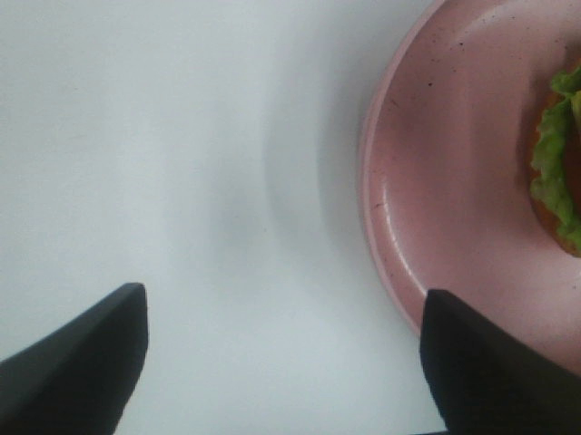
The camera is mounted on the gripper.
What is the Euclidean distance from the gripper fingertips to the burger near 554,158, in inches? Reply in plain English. The distance from the fingertips to the burger near 554,158 is 6 inches.
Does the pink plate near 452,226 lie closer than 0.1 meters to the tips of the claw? no
